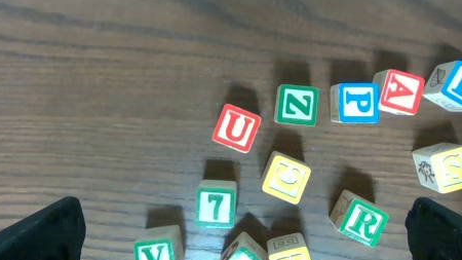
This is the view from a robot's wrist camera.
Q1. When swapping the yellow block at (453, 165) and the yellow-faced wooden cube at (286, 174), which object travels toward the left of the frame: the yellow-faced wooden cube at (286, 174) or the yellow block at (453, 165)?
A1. the yellow block

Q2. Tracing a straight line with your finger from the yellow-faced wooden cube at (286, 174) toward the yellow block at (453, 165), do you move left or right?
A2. right

